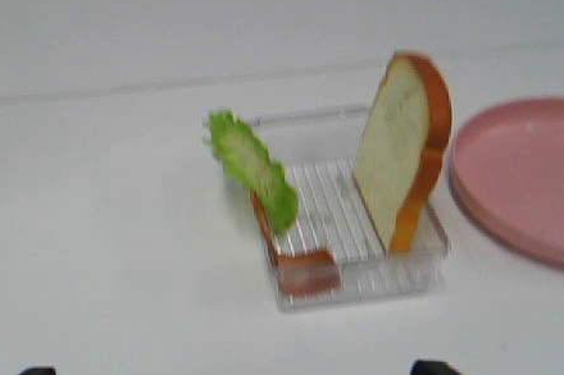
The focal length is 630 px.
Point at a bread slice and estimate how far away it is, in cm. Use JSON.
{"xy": [400, 160], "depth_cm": 48.6}
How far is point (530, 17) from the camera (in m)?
0.806
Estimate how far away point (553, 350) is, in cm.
45.2
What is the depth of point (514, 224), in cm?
53.4
